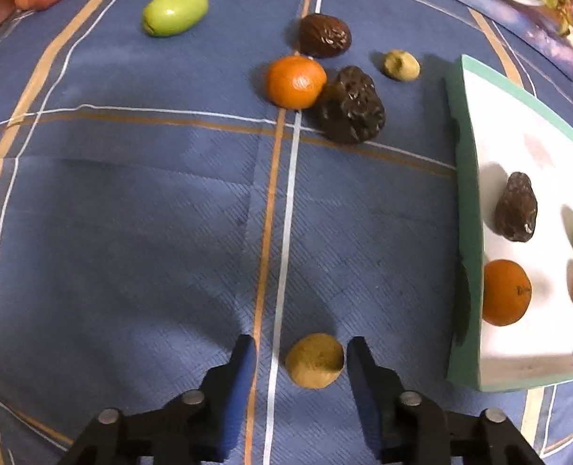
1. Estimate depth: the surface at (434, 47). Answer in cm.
Somewhere near 19.1 cm.
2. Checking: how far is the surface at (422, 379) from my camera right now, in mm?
I'd say 131 mm.
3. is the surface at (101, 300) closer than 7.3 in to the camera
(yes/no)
Yes.
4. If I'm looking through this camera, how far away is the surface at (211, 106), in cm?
Depth: 15.8 cm.
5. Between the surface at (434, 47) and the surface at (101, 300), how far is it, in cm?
approx 30.4 cm
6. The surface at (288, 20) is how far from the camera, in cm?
I'd say 18.3 cm.
